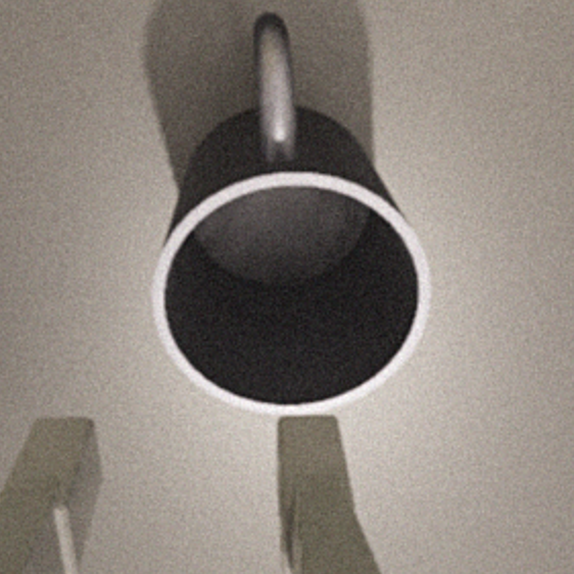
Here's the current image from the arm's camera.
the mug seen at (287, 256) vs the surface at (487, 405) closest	The mug seen at (287, 256)
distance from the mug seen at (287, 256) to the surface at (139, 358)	85 millimetres
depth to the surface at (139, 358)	277 millimetres
